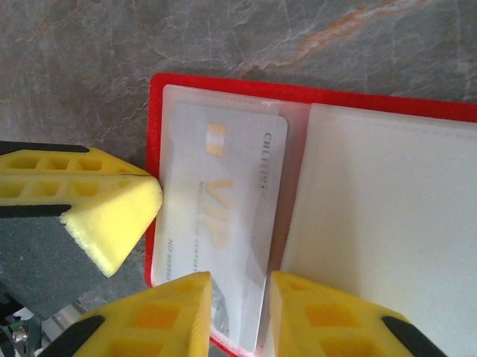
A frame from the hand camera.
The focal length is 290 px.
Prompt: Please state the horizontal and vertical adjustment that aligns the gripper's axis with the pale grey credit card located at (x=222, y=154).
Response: 0.3 in to the left and 1.3 in up

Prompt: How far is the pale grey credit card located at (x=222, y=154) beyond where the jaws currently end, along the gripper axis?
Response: approximately 1.2 in

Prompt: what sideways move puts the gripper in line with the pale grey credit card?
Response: 0.3 in to the left

